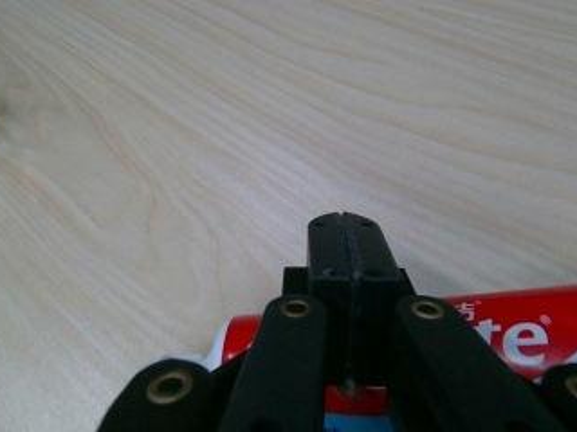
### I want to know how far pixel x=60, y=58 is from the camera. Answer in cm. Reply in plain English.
In camera coordinates, pixel x=60, y=58 has a depth of 23.9 centimetres.

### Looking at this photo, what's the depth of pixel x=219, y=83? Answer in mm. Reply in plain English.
The distance between the lens and pixel x=219, y=83 is 203 millimetres.

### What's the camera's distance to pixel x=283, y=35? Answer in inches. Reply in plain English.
Relative to the camera, pixel x=283, y=35 sits at a depth of 8.5 inches.

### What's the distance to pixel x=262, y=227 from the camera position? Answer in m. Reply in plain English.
In camera coordinates, pixel x=262, y=227 has a depth of 0.154 metres.

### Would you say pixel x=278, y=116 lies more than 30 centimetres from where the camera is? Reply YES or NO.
NO

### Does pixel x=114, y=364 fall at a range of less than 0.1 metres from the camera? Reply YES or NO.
NO

